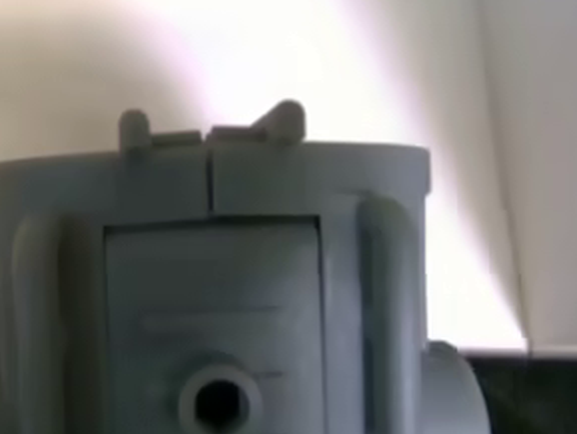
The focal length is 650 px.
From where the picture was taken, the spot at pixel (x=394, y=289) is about 69 millimeters away.
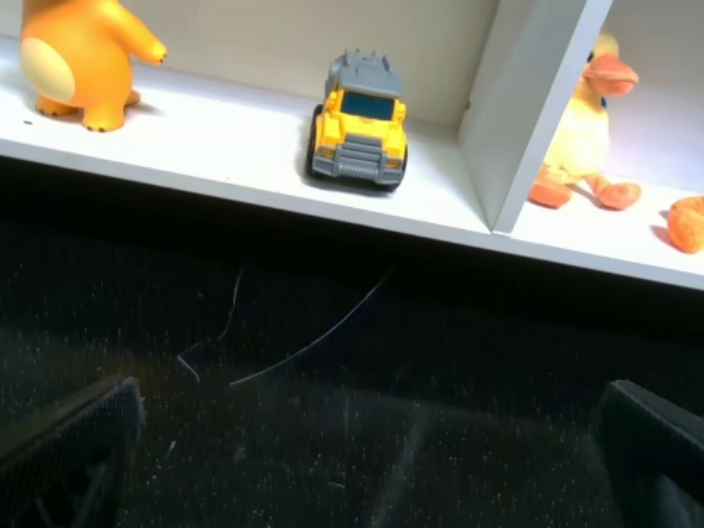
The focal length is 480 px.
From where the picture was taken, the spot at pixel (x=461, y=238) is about 302 millimeters away.
